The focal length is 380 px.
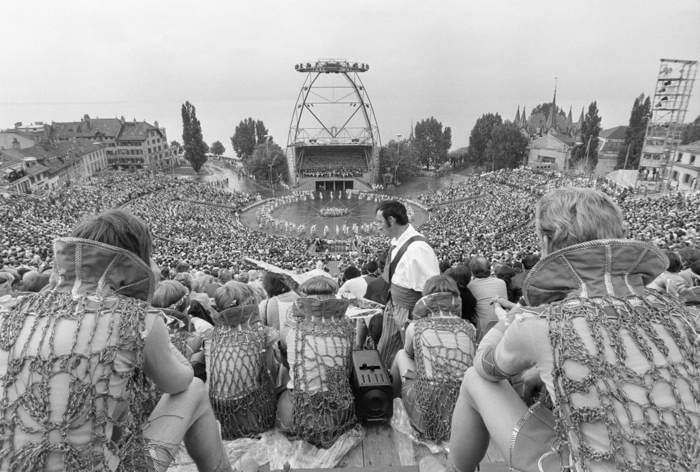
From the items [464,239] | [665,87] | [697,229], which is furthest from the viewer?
[665,87]

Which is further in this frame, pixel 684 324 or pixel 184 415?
pixel 184 415

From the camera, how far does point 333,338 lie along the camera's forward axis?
2746 millimetres

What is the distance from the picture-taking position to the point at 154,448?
75.4 inches

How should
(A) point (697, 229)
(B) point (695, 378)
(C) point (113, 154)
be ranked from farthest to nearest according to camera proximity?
(C) point (113, 154)
(A) point (697, 229)
(B) point (695, 378)

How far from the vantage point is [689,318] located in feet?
4.82

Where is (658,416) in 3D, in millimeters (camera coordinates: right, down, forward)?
(1080, 632, 1348)

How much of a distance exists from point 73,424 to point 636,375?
211 cm

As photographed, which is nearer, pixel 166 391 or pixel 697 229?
pixel 166 391

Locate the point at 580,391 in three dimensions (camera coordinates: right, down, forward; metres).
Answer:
(0.85, 0.58, 1.42)

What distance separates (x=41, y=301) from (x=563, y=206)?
2.28 metres

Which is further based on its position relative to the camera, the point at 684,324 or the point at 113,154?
the point at 113,154

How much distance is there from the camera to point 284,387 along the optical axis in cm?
312

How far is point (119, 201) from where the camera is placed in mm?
29875

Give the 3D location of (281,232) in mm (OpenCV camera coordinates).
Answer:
(-4762, -247, 26672)

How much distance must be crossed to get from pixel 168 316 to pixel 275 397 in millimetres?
1095

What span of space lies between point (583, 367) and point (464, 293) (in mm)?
2521

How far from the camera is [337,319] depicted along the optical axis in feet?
9.49

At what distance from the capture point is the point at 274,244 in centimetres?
2044

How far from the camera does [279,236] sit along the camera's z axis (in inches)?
951

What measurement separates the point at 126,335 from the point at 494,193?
108ft

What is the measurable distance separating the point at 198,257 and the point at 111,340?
1462 centimetres

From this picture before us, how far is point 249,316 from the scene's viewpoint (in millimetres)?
2918
